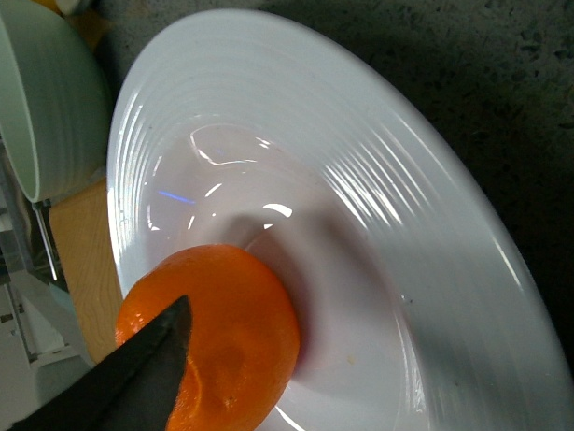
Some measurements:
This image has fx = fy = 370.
<question>Point (530, 296) and point (362, 323): distance (m)?</question>
<answer>0.070 metres</answer>
<question>what depth is point (241, 273) at
Give it in m.</question>
<answer>0.135 metres</answer>
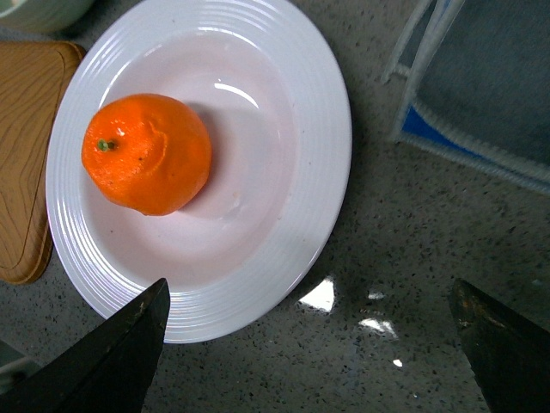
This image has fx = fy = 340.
<question>Point (385, 60) and point (410, 195): distance (m)?</question>
<answer>0.080 metres</answer>
<question>what depth is point (516, 191) at
Give it in m.</question>
<answer>0.165 metres</answer>
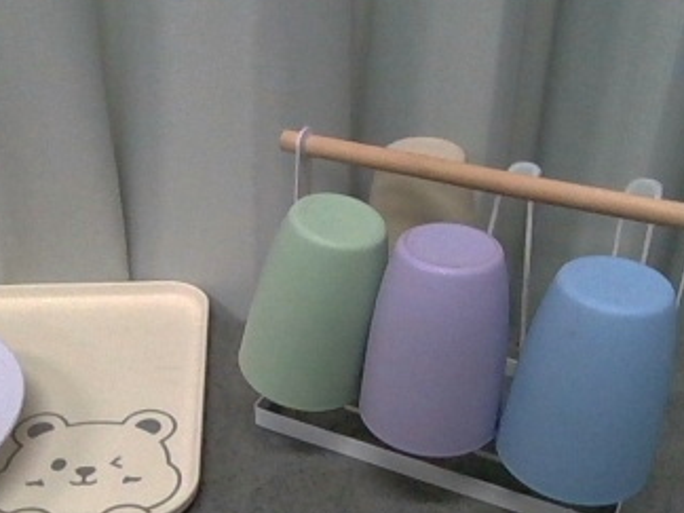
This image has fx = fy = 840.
<question>Point (459, 195) and point (180, 457): distance (m)?</question>
<answer>0.234 metres</answer>
<question>what depth is point (167, 121) at
Give it in m.</question>
<answer>0.606 metres</answer>
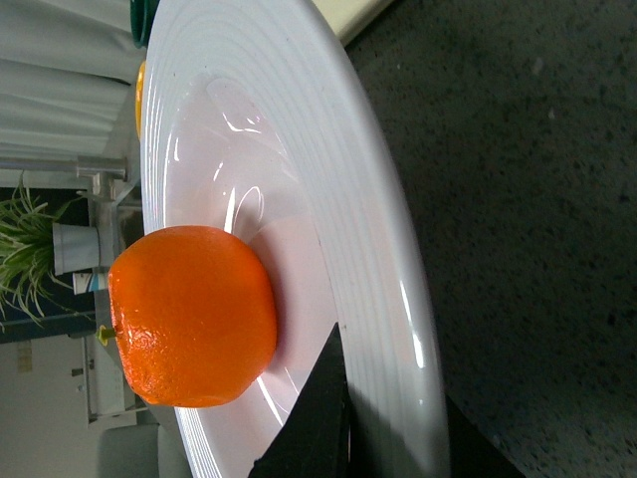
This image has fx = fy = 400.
<question>Point (600, 61) and point (565, 278): distance (m)?</question>
<answer>0.069 metres</answer>
<question>what depth is point (600, 61) at
Give it in m.</question>
<answer>0.121 metres</answer>
